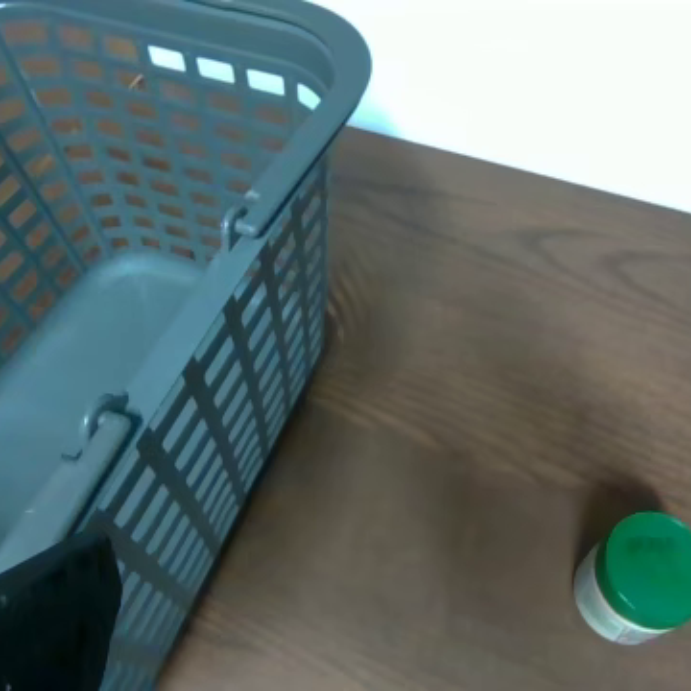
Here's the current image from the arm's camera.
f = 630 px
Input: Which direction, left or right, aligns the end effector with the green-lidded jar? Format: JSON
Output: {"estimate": "right"}
